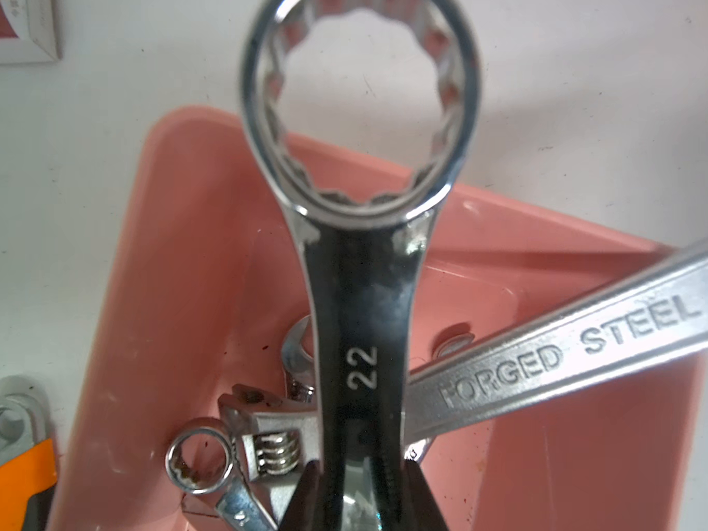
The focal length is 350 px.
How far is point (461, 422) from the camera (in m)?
0.112
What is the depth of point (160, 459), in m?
0.125
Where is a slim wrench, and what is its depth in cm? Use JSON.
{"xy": [492, 374], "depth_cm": 10.6}
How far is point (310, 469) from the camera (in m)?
0.088
